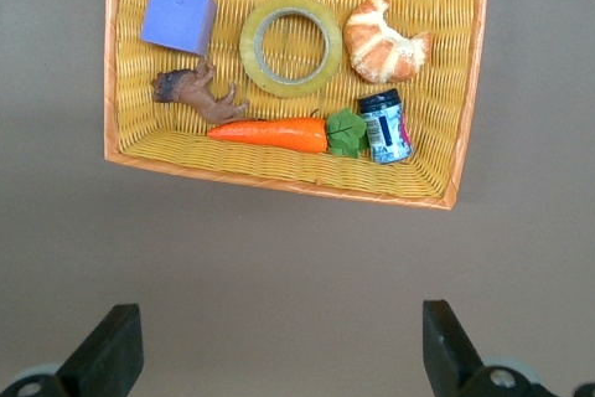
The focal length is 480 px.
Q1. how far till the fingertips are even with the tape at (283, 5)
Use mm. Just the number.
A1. 385

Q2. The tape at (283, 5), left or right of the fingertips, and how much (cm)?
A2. left by 2.1

